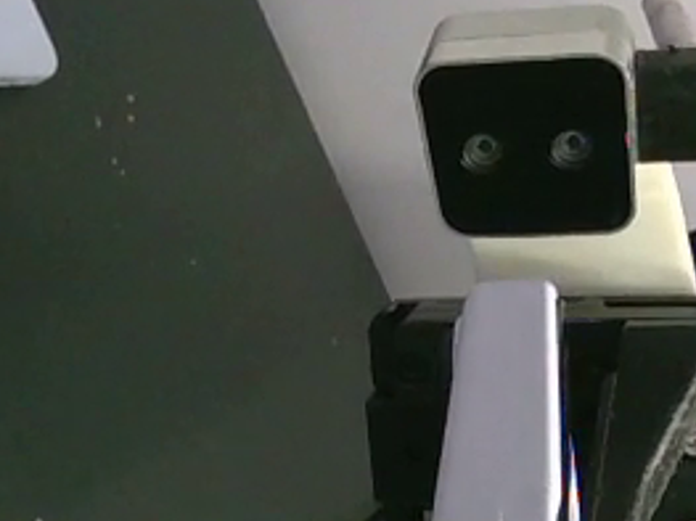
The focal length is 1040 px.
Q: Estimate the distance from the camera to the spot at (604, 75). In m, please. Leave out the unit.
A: 0.193
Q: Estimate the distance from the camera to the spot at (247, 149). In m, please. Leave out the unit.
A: 0.670
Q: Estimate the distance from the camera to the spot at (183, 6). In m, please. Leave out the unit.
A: 0.669
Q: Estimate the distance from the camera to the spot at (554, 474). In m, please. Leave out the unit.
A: 0.096
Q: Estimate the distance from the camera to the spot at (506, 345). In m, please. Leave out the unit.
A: 0.117
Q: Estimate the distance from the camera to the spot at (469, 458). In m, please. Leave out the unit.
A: 0.099
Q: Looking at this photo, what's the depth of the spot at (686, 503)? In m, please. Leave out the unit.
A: 0.200
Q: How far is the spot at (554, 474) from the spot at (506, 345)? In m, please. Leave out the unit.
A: 0.024
